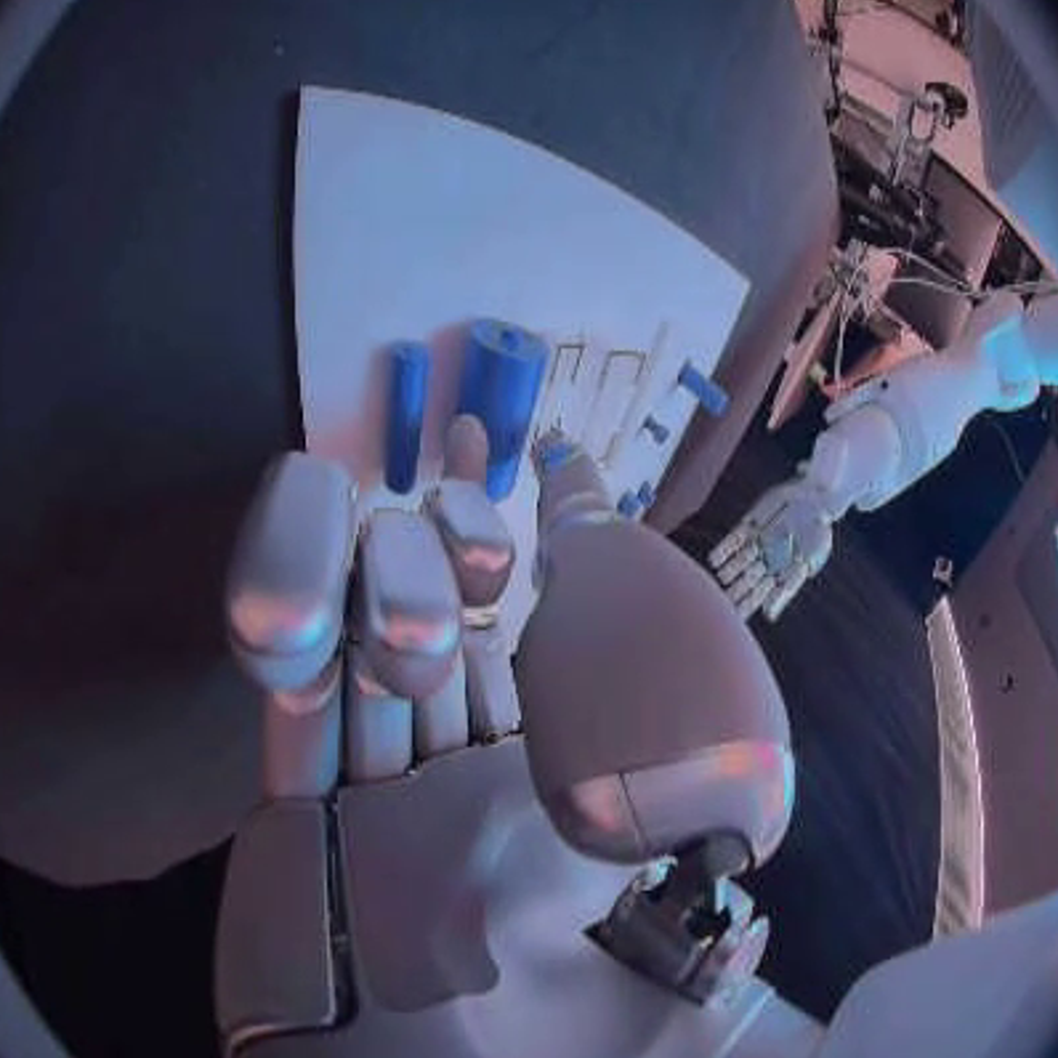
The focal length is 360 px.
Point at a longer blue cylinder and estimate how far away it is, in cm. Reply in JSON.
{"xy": [503, 368], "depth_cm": 12.9}
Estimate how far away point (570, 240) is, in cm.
14.6
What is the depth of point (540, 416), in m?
0.185
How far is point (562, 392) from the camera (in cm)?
18.5
